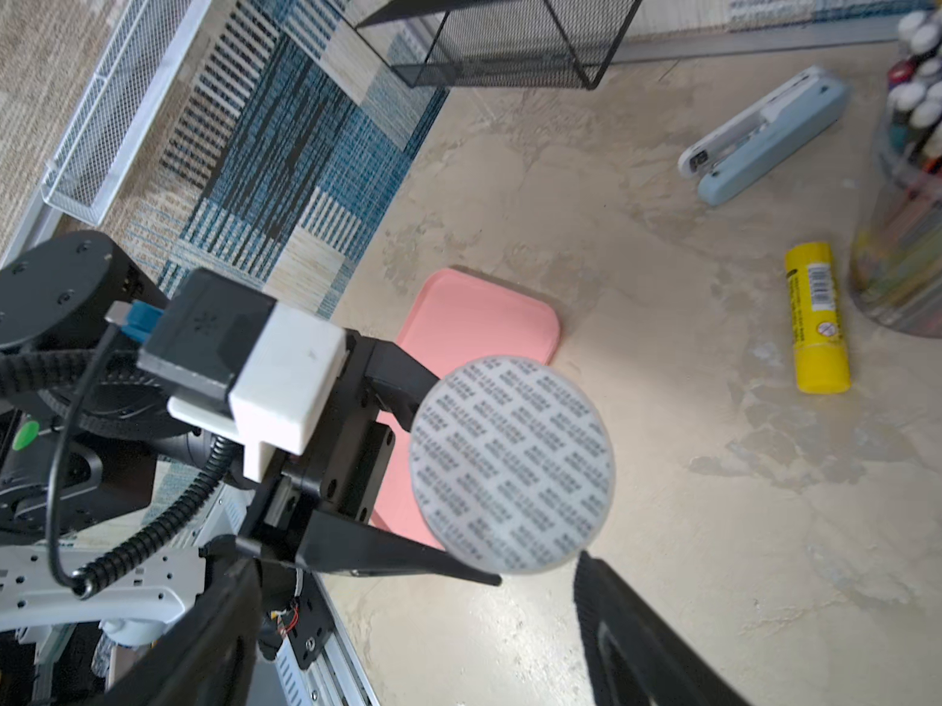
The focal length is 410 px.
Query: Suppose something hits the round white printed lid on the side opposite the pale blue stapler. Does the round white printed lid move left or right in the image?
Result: Right.
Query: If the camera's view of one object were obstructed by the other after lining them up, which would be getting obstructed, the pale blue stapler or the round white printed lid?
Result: The pale blue stapler.
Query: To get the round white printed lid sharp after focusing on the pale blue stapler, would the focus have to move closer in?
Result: Yes.
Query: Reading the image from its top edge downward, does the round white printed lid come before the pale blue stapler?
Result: No.
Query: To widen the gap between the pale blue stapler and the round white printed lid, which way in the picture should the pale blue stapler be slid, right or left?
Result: Right.
